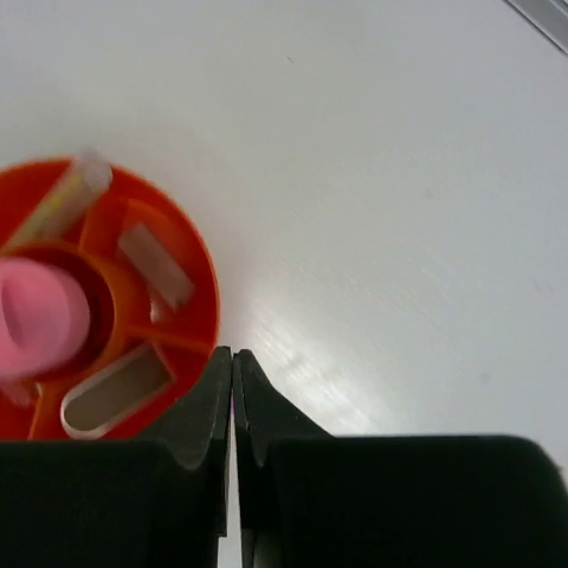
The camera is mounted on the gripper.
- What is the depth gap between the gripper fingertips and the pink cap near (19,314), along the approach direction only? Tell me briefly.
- 1.8 cm along the approach axis.
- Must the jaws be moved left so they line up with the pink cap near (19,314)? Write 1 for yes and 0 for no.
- 1
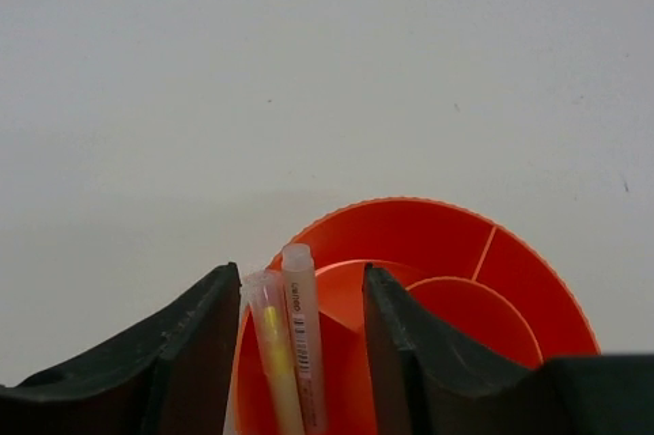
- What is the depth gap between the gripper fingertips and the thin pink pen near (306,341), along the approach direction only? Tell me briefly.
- 0.7 cm along the approach axis.
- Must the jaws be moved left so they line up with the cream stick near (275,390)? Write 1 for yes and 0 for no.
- 1
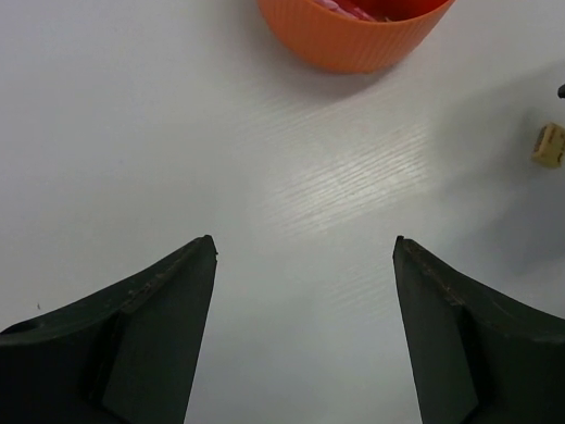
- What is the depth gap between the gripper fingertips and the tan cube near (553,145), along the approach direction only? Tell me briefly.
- 17.4 cm along the approach axis.
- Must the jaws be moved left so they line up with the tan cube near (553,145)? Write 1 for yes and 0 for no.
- 0
